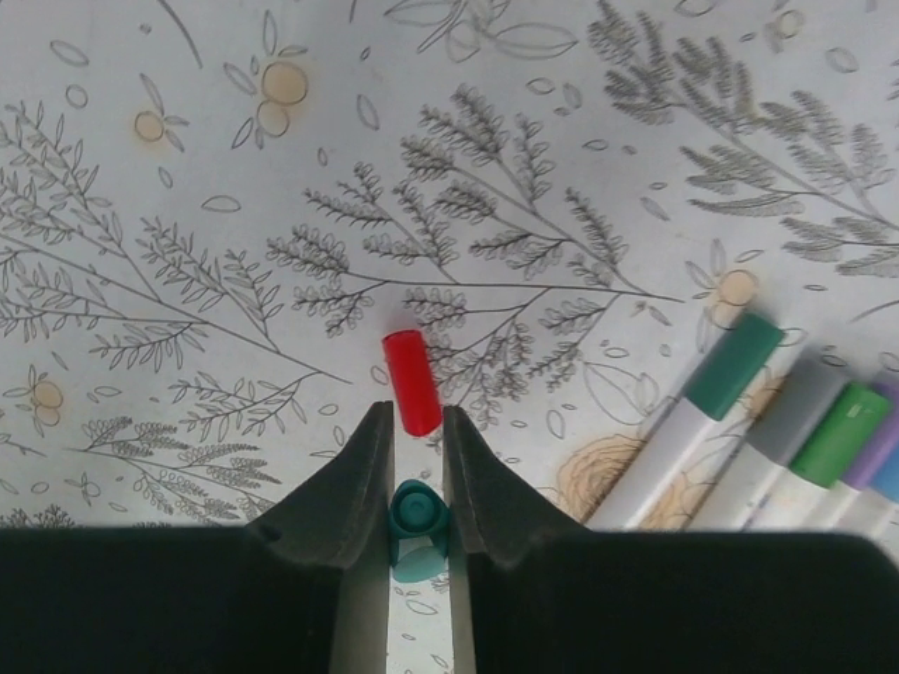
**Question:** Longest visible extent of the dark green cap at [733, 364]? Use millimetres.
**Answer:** roughly 30 mm

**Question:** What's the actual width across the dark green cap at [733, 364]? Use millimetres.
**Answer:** roughly 13 mm

